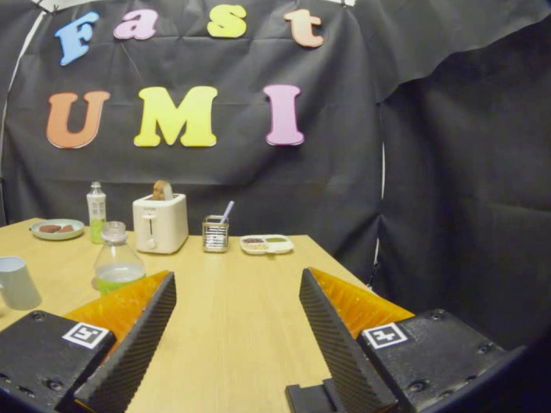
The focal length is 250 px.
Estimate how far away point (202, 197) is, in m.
0.98
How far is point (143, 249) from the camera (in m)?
0.67
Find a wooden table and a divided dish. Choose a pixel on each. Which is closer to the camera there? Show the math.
Wooden table: at (235, 332), depth ≈ 31.7 cm
Divided dish: at (266, 244), depth ≈ 74.3 cm
Compare the depths: 31.7 < 74.3
Answer: wooden table
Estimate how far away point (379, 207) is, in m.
0.97
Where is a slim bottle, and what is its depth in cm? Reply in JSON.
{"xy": [96, 213], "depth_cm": 69.3}
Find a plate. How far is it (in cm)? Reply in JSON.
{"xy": [58, 229], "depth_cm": 69.2}
